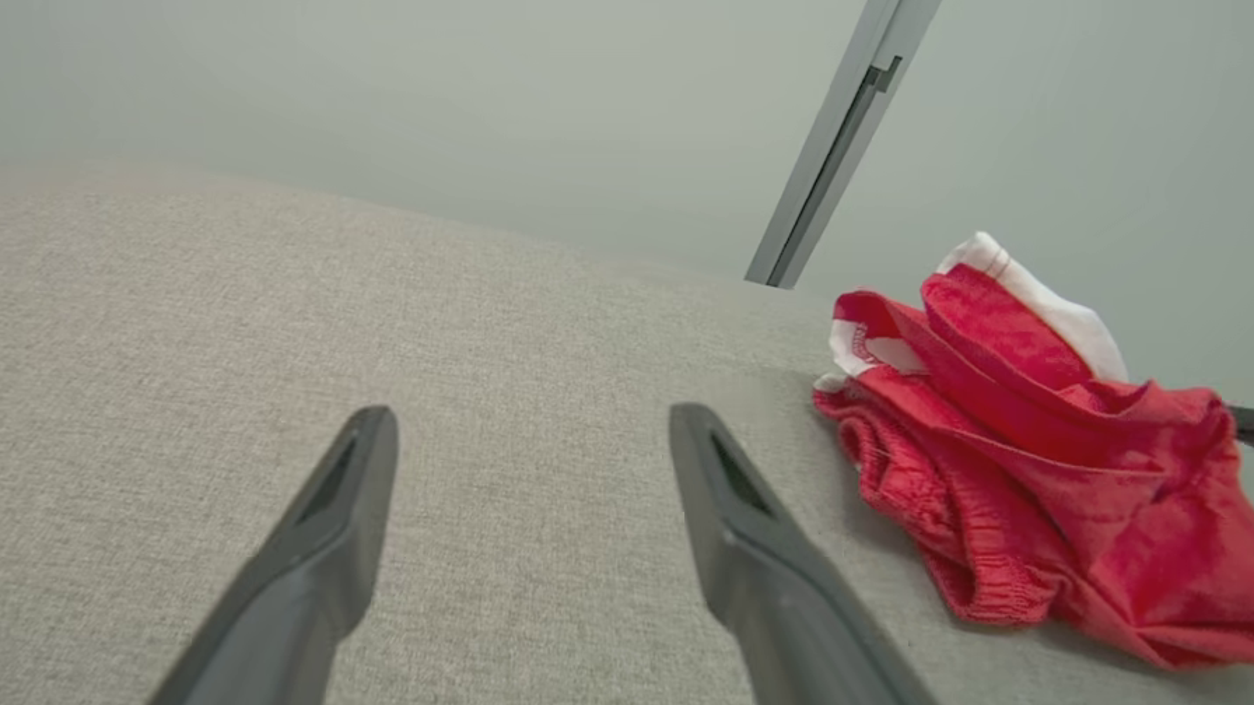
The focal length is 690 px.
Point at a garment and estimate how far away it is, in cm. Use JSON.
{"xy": [1054, 498], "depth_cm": 22.9}
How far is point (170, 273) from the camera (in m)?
0.314
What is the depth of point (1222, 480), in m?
0.241
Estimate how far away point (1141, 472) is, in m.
0.229
